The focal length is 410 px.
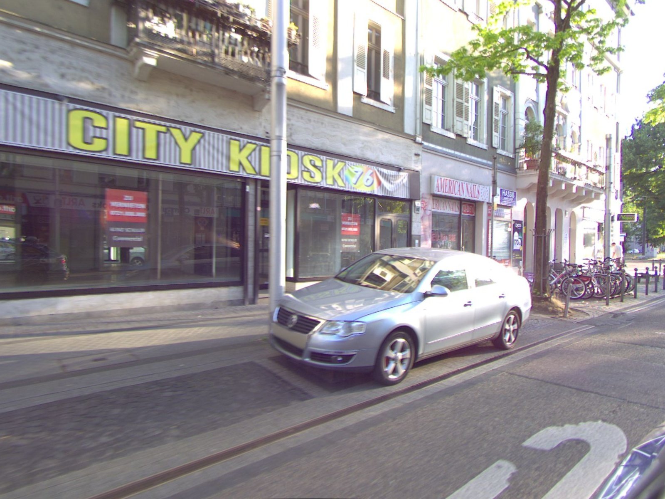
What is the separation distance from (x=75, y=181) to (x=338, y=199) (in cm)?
787

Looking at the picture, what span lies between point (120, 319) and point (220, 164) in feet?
11.1

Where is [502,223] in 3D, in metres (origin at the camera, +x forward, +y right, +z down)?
(17.30, 6.97, -1.04)

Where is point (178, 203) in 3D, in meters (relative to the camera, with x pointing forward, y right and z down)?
(13.48, -5.14, -1.46)

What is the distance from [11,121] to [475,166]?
555 inches

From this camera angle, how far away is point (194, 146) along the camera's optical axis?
779cm

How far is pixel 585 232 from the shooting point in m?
24.0

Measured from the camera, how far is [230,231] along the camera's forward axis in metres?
9.28

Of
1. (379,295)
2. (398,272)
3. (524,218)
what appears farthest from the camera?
(524,218)

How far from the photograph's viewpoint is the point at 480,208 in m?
16.3

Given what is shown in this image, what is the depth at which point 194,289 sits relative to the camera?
8.04 metres

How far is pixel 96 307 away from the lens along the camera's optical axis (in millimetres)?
6844

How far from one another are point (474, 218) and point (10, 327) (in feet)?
48.7

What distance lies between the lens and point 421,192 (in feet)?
42.7

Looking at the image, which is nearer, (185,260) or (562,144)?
(185,260)

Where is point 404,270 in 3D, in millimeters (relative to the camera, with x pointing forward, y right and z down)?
(6738, 1159, 331)

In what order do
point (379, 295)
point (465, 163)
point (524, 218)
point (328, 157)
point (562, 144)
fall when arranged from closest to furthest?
point (379, 295) → point (328, 157) → point (465, 163) → point (524, 218) → point (562, 144)

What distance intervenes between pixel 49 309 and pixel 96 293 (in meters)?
0.70

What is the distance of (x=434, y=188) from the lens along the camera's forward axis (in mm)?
13746

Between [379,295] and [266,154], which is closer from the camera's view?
[379,295]

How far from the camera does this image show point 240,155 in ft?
28.0

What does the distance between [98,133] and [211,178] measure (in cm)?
257

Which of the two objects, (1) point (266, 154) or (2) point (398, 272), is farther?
(1) point (266, 154)
